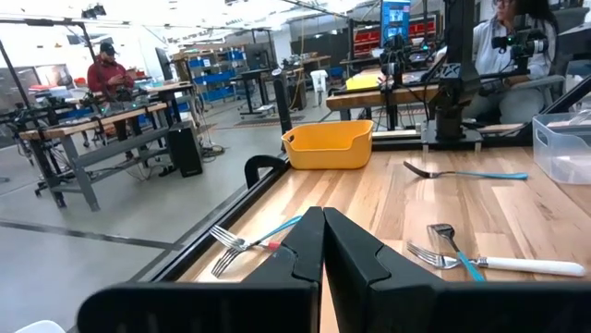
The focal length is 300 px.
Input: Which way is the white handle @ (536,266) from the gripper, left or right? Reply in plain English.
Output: Compared with the jaws, the white handle @ (536,266) is off to the right.
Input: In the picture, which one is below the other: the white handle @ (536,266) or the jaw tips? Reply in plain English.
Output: The white handle @ (536,266) appears below the jaw tips in the picture.
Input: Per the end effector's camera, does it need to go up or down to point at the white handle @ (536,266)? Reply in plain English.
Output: Per the wrist feed, pointing the jaws at the white handle @ (536,266) needs a move down.
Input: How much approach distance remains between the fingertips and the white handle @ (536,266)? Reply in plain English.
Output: Measured along the approach axis, the fingertips are short of the white handle @ (536,266) by 16.2 centimeters.
